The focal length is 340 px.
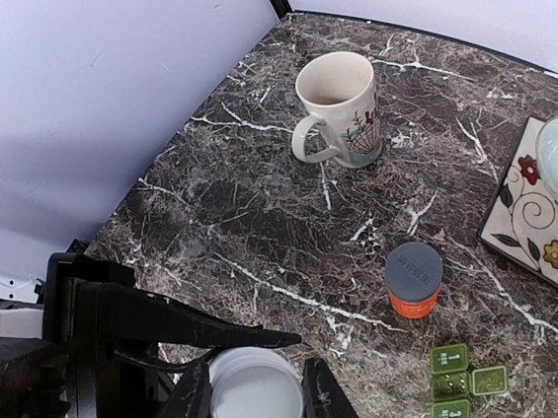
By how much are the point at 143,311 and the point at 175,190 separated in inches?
18.81

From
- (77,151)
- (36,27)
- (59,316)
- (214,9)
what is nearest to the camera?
(59,316)

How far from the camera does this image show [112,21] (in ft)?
1.59

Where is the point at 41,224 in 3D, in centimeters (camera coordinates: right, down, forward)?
(-45.8, 3.2, 54.5)

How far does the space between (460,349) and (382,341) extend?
89mm

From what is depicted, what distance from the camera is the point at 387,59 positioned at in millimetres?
525

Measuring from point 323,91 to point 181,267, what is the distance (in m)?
0.32

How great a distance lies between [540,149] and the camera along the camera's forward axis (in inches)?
11.77

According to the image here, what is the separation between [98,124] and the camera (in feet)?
1.83

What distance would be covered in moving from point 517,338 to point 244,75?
635 millimetres

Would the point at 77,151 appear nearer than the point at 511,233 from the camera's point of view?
No

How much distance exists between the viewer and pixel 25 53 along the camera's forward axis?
0.40 meters

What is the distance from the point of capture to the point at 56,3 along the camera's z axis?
39.8 cm

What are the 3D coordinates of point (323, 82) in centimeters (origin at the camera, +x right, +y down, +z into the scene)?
(5.6, -15.6, 39.6)

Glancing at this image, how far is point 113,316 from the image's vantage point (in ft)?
0.36

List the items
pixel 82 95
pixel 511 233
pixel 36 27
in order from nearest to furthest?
pixel 511 233 < pixel 36 27 < pixel 82 95

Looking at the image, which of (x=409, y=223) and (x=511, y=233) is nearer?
(x=511, y=233)

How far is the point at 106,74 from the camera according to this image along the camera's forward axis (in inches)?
20.68

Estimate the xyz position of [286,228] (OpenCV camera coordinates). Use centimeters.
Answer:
(1.1, 2.6, 45.7)

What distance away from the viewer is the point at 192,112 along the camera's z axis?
70.7 cm

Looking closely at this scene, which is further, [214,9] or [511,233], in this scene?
[214,9]

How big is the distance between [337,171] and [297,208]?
7.7 cm

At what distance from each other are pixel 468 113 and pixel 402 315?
30.0 centimetres
